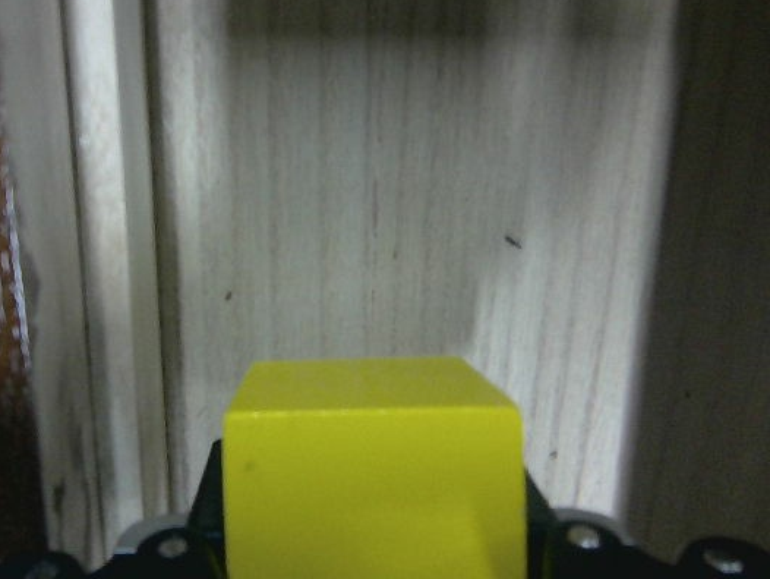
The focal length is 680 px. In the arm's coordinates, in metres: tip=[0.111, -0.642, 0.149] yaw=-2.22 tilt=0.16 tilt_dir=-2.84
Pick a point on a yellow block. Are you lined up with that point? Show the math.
Yellow block: pixel (371, 468)
Going straight down, the gripper lands at: (337, 417)
Gap right in the image ~ -0.005 m, after correcting for the viewing angle (in raw pixels, the point is right of the landing spot)
Gap up in the image ~ 0.025 m, after correcting for the viewing angle (in raw pixels, the point is below the landing spot)
Image right, in the arm's axes = (cos(yaw), sin(yaw)) = (cos(-2.22), sin(-2.22)) = (-0.605, -0.797)
Image up, in the arm's axes = (-sin(yaw), cos(yaw)) = (0.797, -0.605)
Move = gap right * image right + gap up * image up = -0.005 * (-0.605, -0.797) + 0.025 * (0.797, -0.605) = (0.023, -0.011) m
New position = tip + move = (0.111, -0.642) + (0.023, -0.011) = (0.134, -0.653) m
Length of the move = sqrt(0.023**2 + (-0.011)**2) = 0.025 m
Lined up (within 0.02 m)? 0.025 >= 0.02, so no
